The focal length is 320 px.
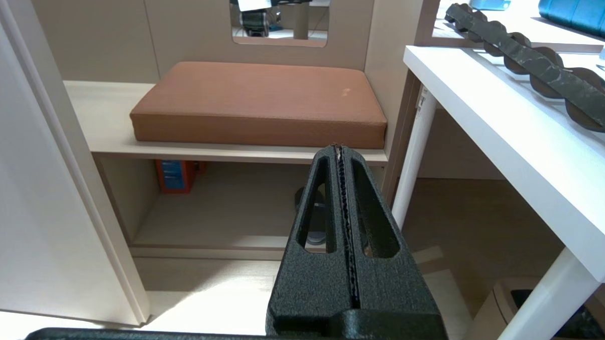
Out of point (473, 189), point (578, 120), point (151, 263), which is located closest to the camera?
point (578, 120)

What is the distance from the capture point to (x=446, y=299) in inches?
40.33

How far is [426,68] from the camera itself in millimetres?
599

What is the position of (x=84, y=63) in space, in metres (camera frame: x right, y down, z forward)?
(-0.815, -0.399, 1.226)

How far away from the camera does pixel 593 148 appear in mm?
357

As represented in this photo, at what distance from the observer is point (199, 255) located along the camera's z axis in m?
1.111

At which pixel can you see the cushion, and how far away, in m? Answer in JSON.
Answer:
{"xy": [259, 105], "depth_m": 0.937}

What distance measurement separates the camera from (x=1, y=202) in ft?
2.287

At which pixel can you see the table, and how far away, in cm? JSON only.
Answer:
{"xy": [510, 141], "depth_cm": 36.7}

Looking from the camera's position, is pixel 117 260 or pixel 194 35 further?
pixel 194 35

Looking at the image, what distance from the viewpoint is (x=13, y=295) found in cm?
90.3

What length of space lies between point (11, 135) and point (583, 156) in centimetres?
86.8

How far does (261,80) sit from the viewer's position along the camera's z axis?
1.082 metres

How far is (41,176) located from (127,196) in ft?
1.386

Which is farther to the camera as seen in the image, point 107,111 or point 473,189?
point 473,189

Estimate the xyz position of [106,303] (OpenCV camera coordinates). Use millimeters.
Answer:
(-539, 368, 891)

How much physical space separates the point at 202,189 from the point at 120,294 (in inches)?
20.40

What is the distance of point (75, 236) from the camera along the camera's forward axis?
740 millimetres

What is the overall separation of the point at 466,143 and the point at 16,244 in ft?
5.182
